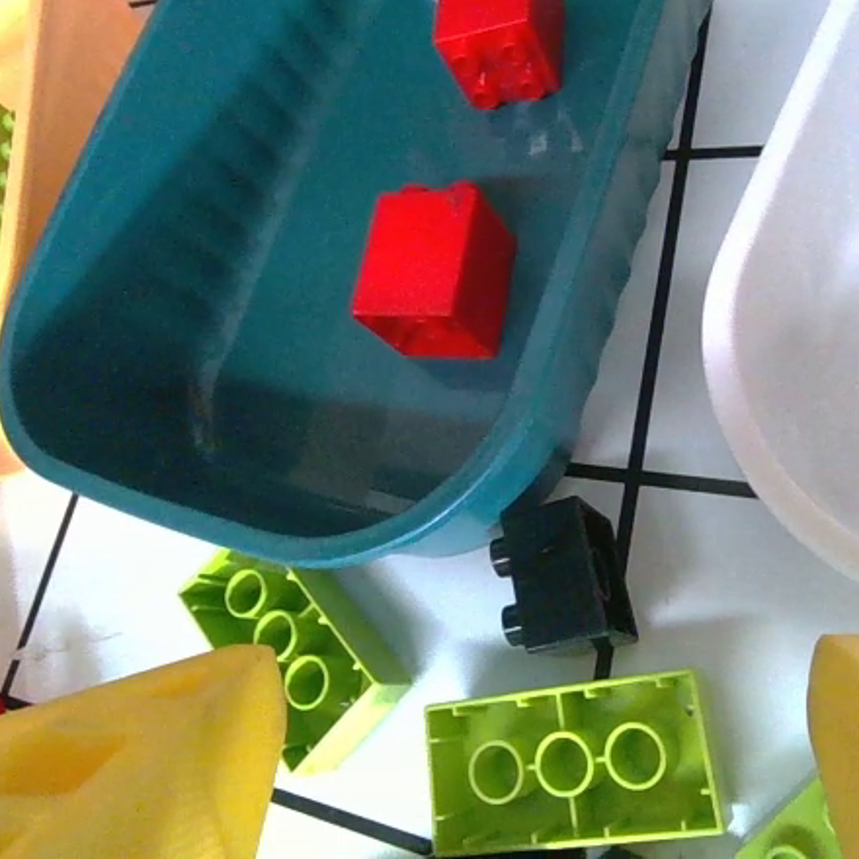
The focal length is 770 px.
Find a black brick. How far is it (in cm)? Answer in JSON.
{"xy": [565, 572], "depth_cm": 16.9}
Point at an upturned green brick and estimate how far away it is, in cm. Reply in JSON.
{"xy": [574, 762], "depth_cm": 16.9}
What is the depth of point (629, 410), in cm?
21.0
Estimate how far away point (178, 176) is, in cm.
24.7
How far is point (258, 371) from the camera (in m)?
0.256
